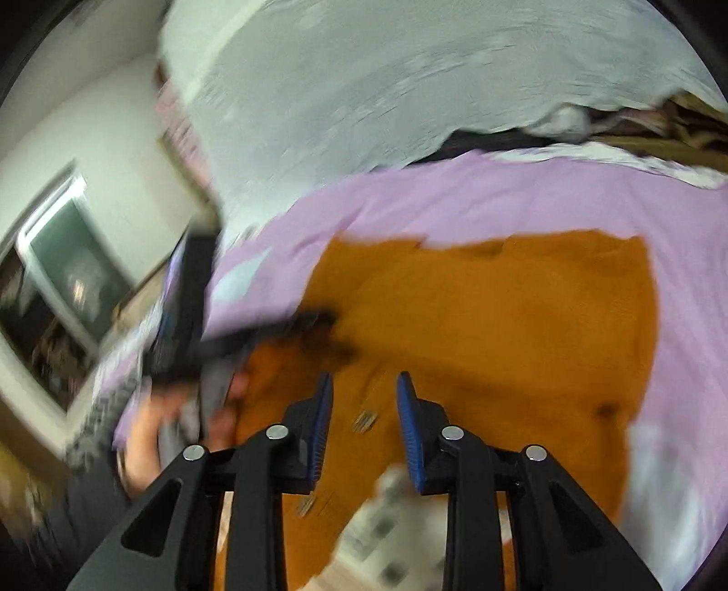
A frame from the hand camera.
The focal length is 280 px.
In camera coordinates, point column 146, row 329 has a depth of 26.0 in.
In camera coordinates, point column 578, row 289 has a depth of 5.3 in.
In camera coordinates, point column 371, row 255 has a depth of 11.0 in.
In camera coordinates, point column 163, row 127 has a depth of 41.5 in.
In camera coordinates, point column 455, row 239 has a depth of 10.2 in.
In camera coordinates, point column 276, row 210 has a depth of 31.6 in.
